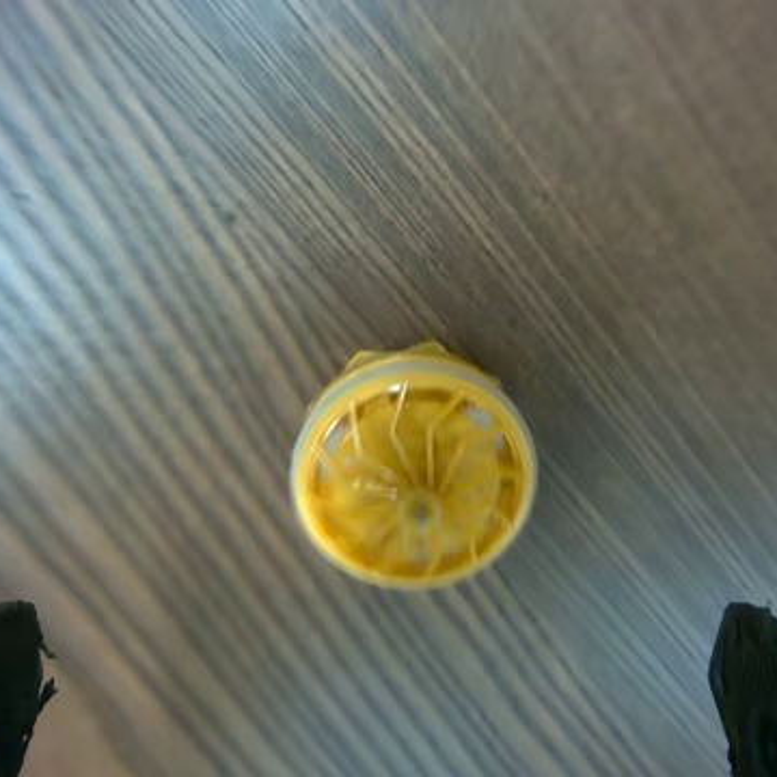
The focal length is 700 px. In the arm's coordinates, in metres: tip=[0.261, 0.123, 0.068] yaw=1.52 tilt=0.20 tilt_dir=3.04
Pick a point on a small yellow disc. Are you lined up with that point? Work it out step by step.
Small yellow disc: pixel (415, 465)
Spot straight below the gripper: (375, 489)
Gap right in the image: about 0.009 m
Gap up in the image: about 0.005 m
Image right, in the arm's axes = (cos(yaw), sin(yaw)) = (cos(1.52), sin(1.52)) = (0.051, 0.999)
Image up, in the arm's axes = (-sin(yaw), cos(yaw)) = (-0.999, 0.051)
Move = gap right * image right + gap up * image up = 0.009 * (0.051, 0.999) + 0.005 * (-0.999, 0.051) = (-0.005, 0.009) m
New position = tip + move = (0.261, 0.123) + (-0.005, 0.009) = (0.256, 0.132) m
Distance to move = sqrt((-0.005)^2 + 0.009^2) = 0.010 m
Lined up (within 0.02 m)? 0.010 < 0.02, so yes
